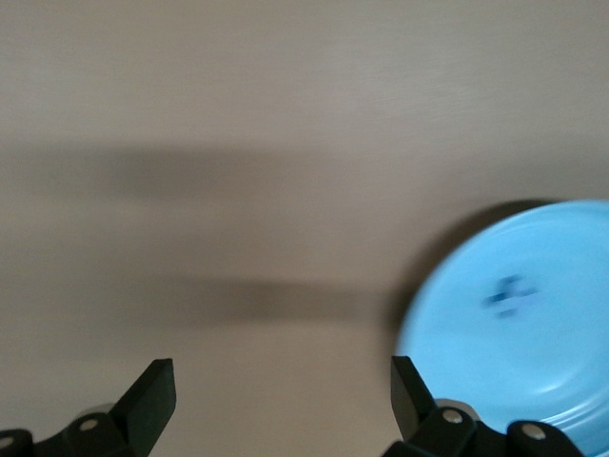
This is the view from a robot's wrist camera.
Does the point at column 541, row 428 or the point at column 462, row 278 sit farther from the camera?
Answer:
point at column 462, row 278
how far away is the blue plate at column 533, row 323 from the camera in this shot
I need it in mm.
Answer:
253
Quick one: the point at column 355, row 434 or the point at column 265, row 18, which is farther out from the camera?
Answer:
point at column 355, row 434
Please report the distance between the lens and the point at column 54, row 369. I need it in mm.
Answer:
251
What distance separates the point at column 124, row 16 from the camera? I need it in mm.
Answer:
199
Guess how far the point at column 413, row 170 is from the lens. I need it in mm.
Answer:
227
